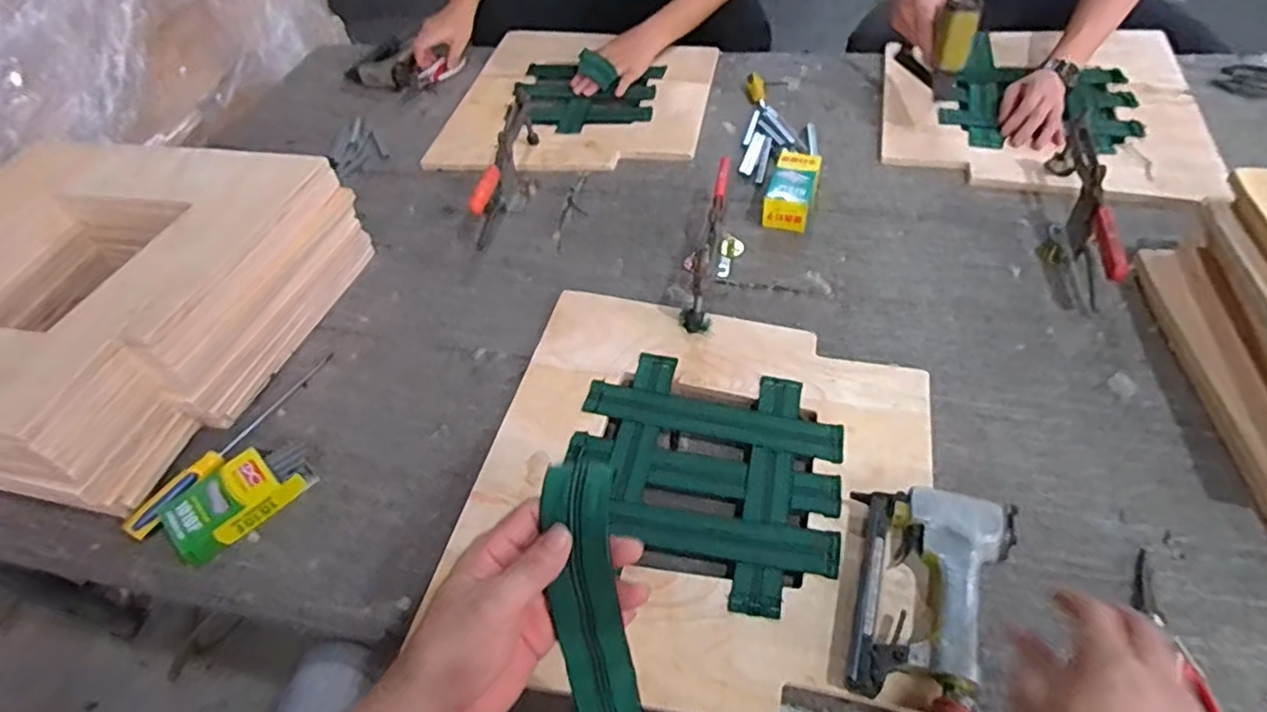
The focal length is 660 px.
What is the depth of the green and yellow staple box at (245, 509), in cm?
73.1
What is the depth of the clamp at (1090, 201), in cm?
86.8
